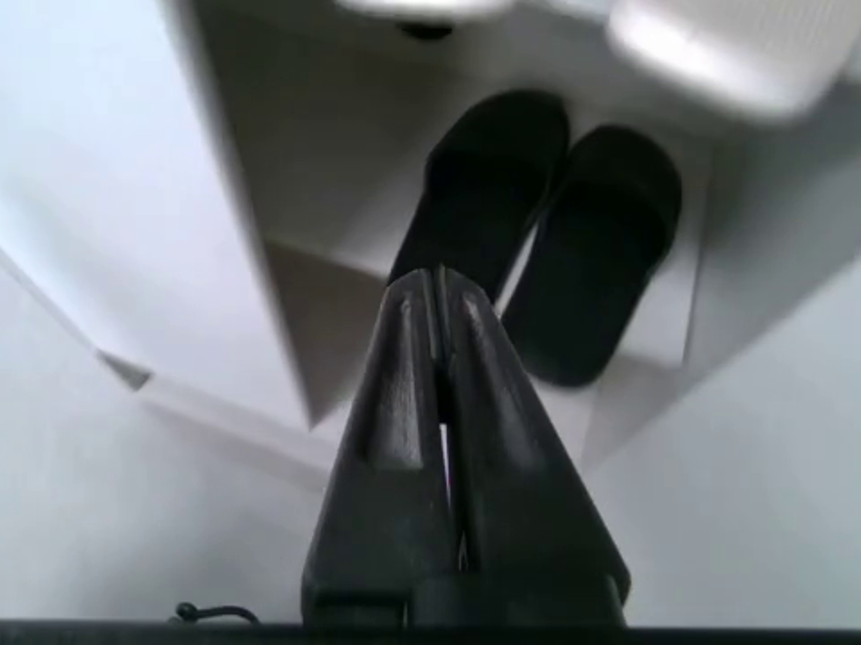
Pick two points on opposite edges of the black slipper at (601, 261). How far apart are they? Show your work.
Physical size ~ 8.6 cm
Endpoints: (538, 233), (646, 281)
Size in pixels = sqrt((646 - 538)**2 + (281 - 233)**2) = 118 px
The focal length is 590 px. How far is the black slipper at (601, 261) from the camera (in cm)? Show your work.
Depth = focal length * physical size / size in pixels = 590 * 8.6 / 118 = 43.0 cm
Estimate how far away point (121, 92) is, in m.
0.278
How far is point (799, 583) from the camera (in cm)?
25.5
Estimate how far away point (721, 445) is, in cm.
29.8
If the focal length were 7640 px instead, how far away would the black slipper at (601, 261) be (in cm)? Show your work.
Depth = focal length * physical size / size in pixels = 7640 * 8.6 / 118 = 556.8 cm
